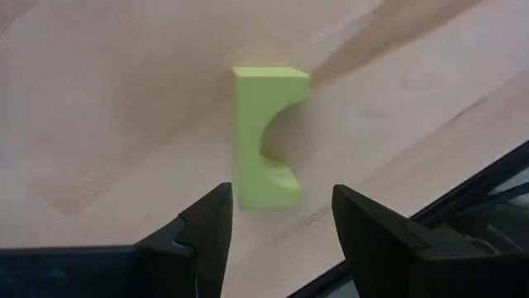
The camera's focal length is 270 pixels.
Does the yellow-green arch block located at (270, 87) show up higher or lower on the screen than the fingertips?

Higher

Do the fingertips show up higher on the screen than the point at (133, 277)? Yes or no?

Yes

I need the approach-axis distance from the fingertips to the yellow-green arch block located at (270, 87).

About 0.3 in

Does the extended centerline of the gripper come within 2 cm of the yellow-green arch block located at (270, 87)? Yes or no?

No

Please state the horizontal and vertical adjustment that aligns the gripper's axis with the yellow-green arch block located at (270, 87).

Left: 0.3 in, up: 1.7 in

